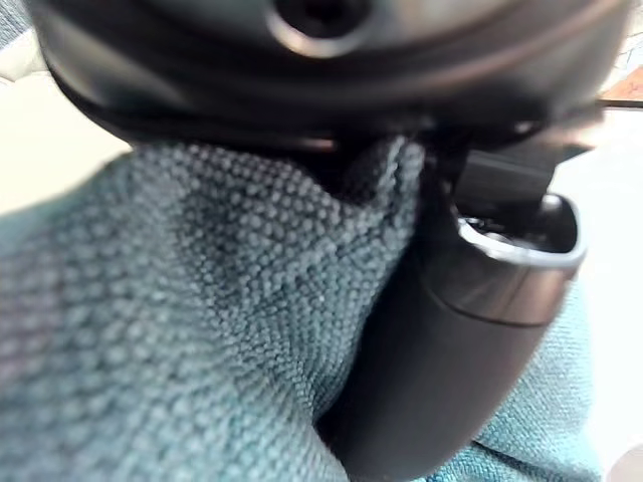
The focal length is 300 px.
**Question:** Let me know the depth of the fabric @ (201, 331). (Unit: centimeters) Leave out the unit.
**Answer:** 4.7

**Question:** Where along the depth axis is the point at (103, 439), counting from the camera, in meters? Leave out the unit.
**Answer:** 0.034

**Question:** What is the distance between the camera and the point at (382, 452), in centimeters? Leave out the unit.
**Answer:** 6.3

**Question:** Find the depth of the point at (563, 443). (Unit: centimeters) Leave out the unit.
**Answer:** 7.9

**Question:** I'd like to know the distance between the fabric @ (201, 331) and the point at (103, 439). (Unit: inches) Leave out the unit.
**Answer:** 0.7

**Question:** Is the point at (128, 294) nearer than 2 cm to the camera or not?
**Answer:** nope

